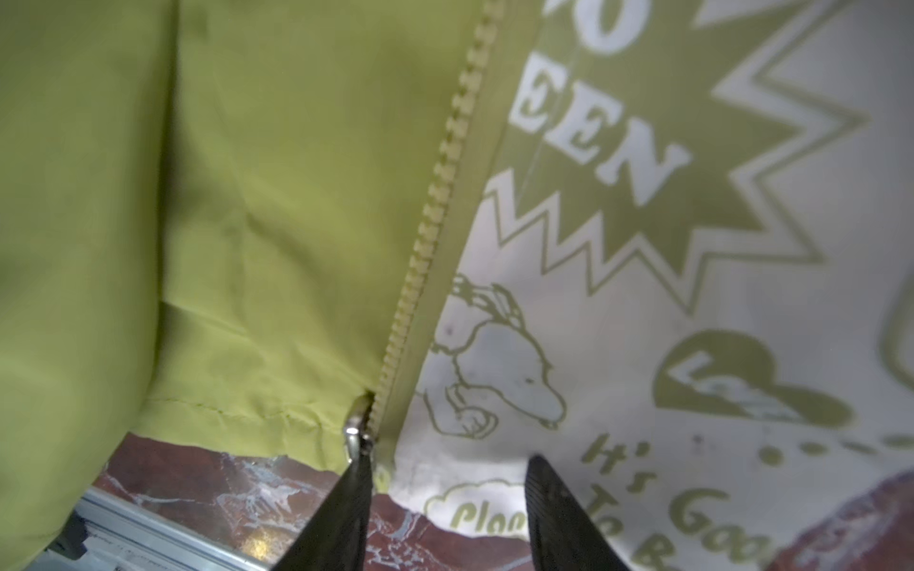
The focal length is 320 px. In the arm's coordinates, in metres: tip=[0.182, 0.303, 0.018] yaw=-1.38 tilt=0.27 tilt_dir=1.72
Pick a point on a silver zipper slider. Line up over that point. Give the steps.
Silver zipper slider: at (356, 429)
Going straight down, the gripper lands at: (444, 461)
Gap right in the image ≈ -0.027 m
Gap up in the image ≈ 0.007 m
Image right, in the arm's axes = (cos(yaw), sin(yaw)) = (cos(-1.38), sin(-1.38)) = (0.190, -0.982)
Image up, in the arm's axes = (-sin(yaw), cos(yaw)) = (0.982, 0.190)
Move = gap right × image right + gap up × image up = -0.027 × (0.190, -0.982) + 0.007 × (0.982, 0.190) = (0.002, 0.028) m
New position = tip + move = (0.182, 0.303) + (0.002, 0.028) = (0.184, 0.331) m
Length of the move = √(0.002² + 0.028²) = 0.028 m
Already lined up (within 0.02 m)? 0.028 ≥ 0.02, so no
